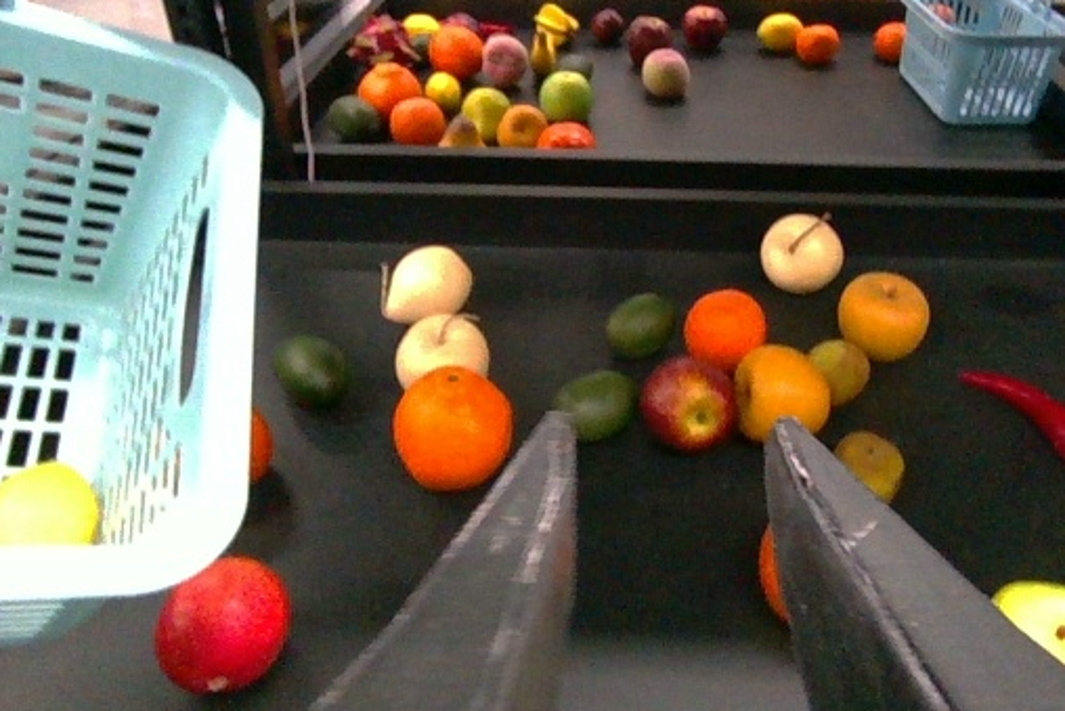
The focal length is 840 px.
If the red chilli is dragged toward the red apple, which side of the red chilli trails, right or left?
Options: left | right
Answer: right
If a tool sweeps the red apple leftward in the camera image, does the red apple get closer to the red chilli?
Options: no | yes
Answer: no
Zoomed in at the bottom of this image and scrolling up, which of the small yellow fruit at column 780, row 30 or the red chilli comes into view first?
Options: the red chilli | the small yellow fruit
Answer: the red chilli
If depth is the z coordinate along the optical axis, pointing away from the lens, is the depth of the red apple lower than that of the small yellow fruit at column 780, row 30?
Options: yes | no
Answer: yes
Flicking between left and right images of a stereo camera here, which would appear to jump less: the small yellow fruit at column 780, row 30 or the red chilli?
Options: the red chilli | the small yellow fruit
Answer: the small yellow fruit
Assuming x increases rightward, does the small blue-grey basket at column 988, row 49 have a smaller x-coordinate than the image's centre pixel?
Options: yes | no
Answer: no
